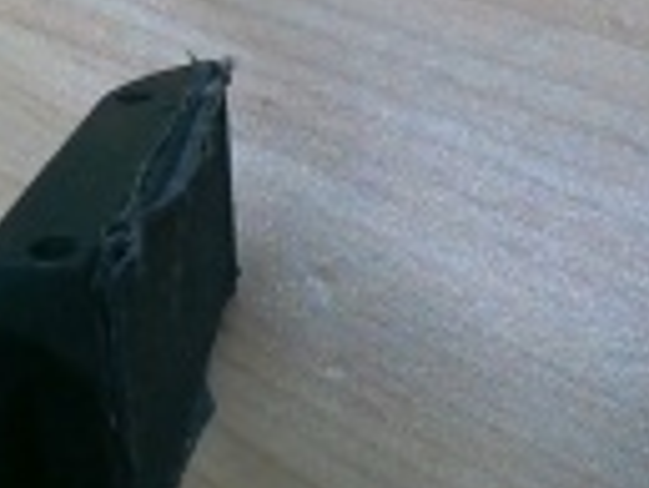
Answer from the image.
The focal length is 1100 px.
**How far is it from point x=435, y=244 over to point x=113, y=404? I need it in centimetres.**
4.7 centimetres.

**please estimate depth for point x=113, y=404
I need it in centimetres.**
7.0 centimetres.

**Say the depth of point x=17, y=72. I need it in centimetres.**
12.1 centimetres.

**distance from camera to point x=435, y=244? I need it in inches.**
4.3 inches.

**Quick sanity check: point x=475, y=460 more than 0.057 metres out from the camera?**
Yes.

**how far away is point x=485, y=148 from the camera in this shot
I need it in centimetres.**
11.3 centimetres.

